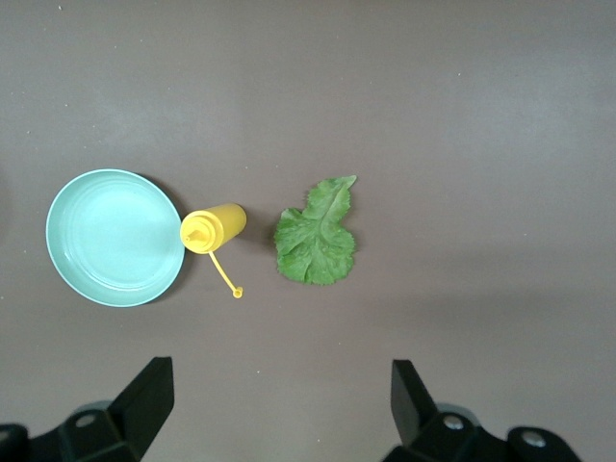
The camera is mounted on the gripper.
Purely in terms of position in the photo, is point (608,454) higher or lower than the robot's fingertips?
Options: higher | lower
lower

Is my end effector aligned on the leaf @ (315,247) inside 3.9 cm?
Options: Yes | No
Yes

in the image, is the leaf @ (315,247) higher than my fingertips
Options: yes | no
yes

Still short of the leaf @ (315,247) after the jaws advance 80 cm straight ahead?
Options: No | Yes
No

